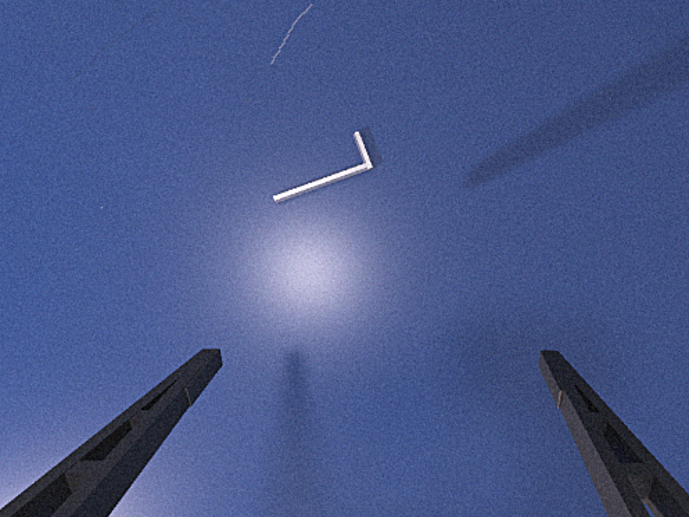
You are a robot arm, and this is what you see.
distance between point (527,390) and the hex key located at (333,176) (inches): 4.5
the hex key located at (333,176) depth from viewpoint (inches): 6.9
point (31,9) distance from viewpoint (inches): 7.9
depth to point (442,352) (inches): 6.5
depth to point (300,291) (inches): 6.9
